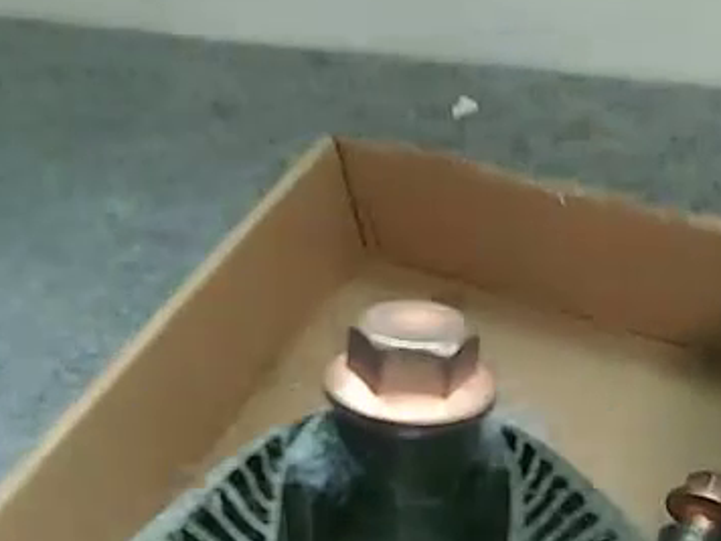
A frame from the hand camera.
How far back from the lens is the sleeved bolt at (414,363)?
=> Estimated at 0.105 m.
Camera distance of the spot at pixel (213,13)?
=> Somewhere near 0.424 m.
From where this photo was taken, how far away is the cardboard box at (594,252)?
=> About 0.250 m from the camera.
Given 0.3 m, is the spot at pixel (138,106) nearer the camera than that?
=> Nope.
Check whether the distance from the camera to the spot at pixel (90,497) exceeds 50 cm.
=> Nope.
